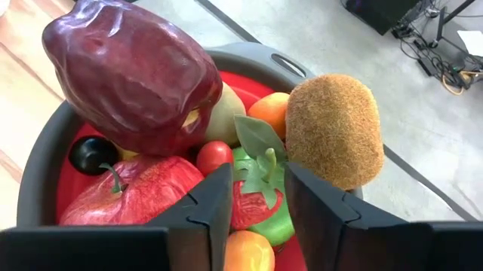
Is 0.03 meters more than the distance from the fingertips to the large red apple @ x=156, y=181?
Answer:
No
